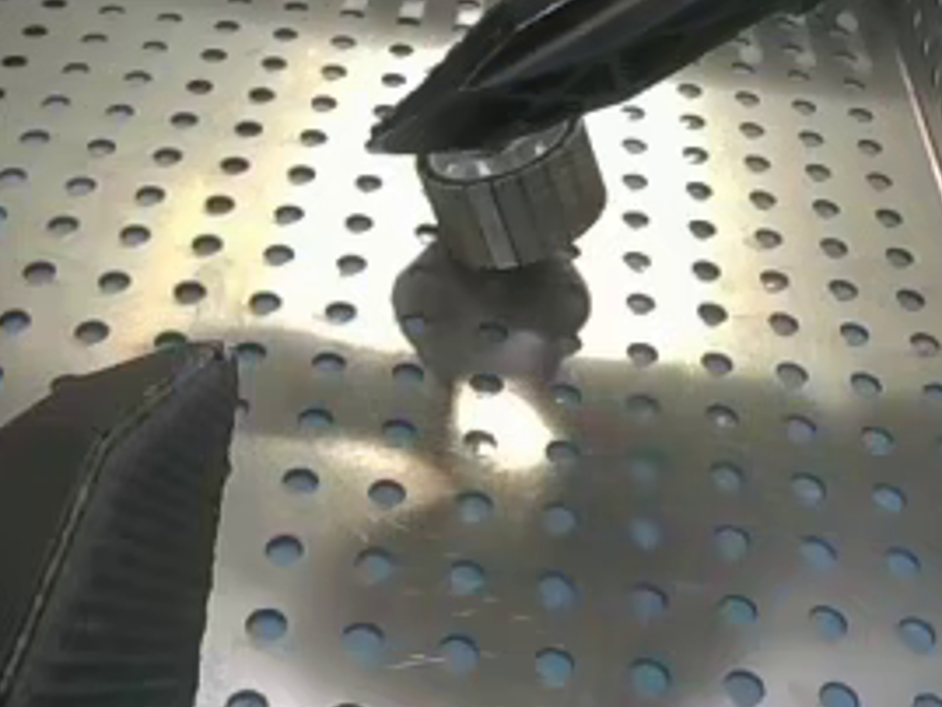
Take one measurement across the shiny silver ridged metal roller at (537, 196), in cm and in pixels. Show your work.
True span ≈ 3.4 cm
Endpoints: (434, 220), (602, 181)
Span in the image = √((602 - 434)² + (220 - 181)²) = 172 px
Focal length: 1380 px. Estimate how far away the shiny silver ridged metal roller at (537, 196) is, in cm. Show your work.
Distance from the camera = focal length × true span / span in the image = 1380 × 3.4 / 172 = 27.3 cm
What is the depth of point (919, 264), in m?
0.291
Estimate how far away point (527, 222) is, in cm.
26.6
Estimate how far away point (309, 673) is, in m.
0.199
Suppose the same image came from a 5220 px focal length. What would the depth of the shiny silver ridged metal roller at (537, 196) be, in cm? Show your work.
Distance from the camera = focal length × true span / span in the image = 5220 × 3.4 / 172 = 103.2 cm
